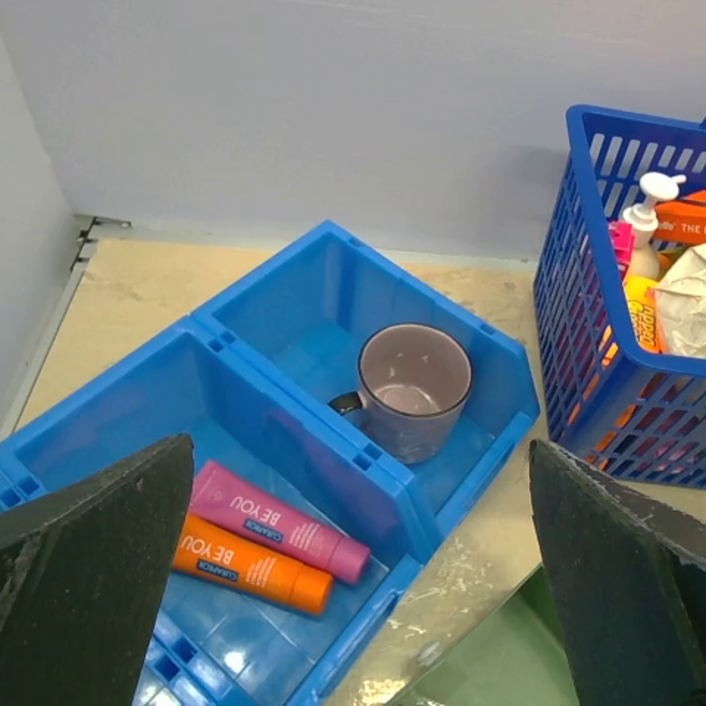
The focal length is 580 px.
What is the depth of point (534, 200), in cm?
61.8
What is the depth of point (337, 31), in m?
0.479
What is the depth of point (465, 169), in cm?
58.7
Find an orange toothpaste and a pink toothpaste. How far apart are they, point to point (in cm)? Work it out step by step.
Orange toothpaste: at (215, 555), depth ~ 39.8 cm
Pink toothpaste: at (225, 500), depth ~ 43.1 cm
Gap across the image ~ 3.0 cm
Depth gap = 43.1 - 39.8 = 3.3 cm
Straight-line distance = sqrt(gap across the image**2 + depth gap**2) = sqrt(3.0**2 + 3.3**2) = 4.5 cm
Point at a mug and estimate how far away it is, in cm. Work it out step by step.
Pixel: (415, 371)
Edge pixels: (359, 359), (457, 417)
Size in the image = sqrt((457 - 359)**2 + (417 - 359)**2) = 114 px
Real size ~ 8.9 cm
Depth = focal length * real size / size in the image = 580 * 8.9 / 114 = 45.3 cm
